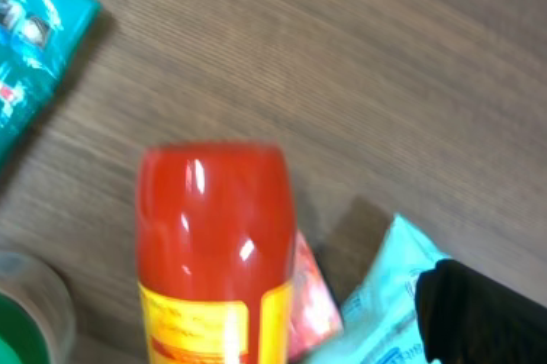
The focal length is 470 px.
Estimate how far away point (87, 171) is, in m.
0.230
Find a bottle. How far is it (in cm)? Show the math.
Position in the image: (215, 211)
Opposite edges: (138, 261), (292, 261)
Size in the image = 292 − 138 = 154 px
Actual size ≈ 5.4 cm
Distance = focal length × actual size ÷ size in the image = 470 × 5.4 ÷ 154 = 16.5 cm
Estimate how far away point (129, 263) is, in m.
0.228
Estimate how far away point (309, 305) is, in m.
0.213
